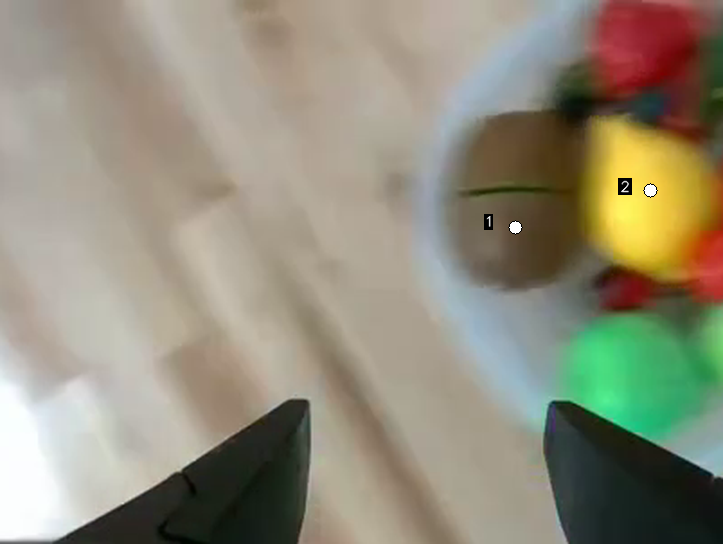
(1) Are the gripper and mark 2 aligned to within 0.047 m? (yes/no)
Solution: No
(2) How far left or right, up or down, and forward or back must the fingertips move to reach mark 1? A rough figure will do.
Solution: Right 0.03 m, up 0.02 m, forward 0.10 m
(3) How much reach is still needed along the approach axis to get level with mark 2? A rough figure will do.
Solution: Roughly 0.10 m
